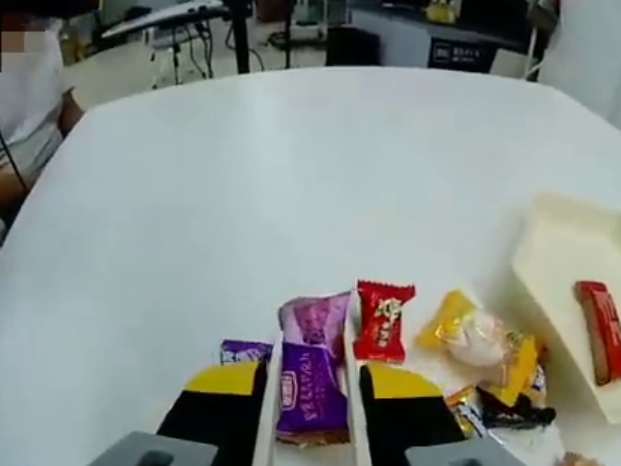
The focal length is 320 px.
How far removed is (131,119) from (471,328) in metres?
0.460

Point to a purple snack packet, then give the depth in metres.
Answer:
[308, 400], 0.113 metres

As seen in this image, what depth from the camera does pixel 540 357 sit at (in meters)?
0.134

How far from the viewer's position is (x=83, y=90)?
2.871m

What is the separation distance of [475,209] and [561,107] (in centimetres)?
59.8

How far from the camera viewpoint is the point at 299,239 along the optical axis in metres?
0.216

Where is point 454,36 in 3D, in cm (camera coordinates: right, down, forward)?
(93.9, -125.0, 160.5)

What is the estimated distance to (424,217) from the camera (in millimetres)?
235

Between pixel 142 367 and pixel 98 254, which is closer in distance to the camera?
pixel 142 367

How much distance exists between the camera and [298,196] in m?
0.251

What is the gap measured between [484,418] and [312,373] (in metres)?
0.091

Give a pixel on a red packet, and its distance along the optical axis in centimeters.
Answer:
[379, 319], 15.6 centimeters

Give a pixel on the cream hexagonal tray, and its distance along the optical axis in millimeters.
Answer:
(557, 242), 205 millimeters

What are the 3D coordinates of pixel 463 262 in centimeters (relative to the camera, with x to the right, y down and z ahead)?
(10.7, 2.1, 20.3)

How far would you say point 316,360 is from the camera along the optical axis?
0.425 ft

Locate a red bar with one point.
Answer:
[602, 328]

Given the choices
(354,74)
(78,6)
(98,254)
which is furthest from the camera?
(354,74)

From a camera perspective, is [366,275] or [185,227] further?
[185,227]

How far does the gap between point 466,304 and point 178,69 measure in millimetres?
3624

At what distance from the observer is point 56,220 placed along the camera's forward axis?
0.226 metres

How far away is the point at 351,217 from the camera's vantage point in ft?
0.767

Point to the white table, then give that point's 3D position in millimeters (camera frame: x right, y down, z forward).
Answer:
(257,178), at (-45, -47, 268)
